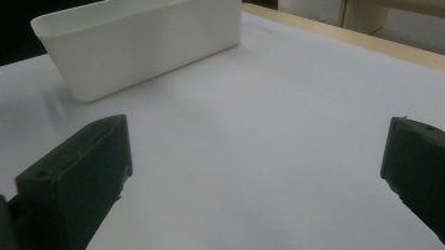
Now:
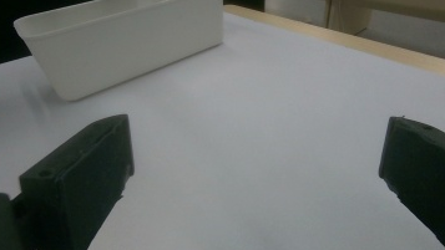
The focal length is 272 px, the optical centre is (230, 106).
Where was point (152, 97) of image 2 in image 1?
[169, 100]
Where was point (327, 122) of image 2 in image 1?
[354, 130]
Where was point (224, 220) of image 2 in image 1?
[248, 236]
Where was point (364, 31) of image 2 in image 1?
[380, 30]
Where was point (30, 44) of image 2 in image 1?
[46, 43]
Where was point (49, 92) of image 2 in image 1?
[64, 92]
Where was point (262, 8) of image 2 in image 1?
[276, 6]
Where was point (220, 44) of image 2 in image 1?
[237, 44]
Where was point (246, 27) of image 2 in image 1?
[263, 27]
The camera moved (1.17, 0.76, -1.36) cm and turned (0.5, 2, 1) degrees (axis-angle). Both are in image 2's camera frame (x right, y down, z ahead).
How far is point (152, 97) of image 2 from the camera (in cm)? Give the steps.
In image 1: (169, 100)
Lens distortion: small
Corrected for the turn = (169, 100) rotated by (-0.5, -2, -1) degrees = (159, 103)
Parallax in x = 159 - 152 = 7 px, too small to triangulate
Depth ≈ 35.1 cm
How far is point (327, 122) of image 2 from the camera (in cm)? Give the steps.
In image 1: (354, 130)
Lens distortion: small
Corrected for the turn = (354, 130) rotated by (-0.5, -2, -1) degrees = (343, 130)
Parallax in x = 343 - 327 = 16 px
Pixels from centre = 343 - 230 = 113 px
Depth = (focal length * move right - pixels from centre * move ahead) / parallax = (272 * 1.17 - 113 * (-1.36)) / 16 = (318.24 - (-153.68)) / 16 = 471.92 / 16 = 29.5 cm
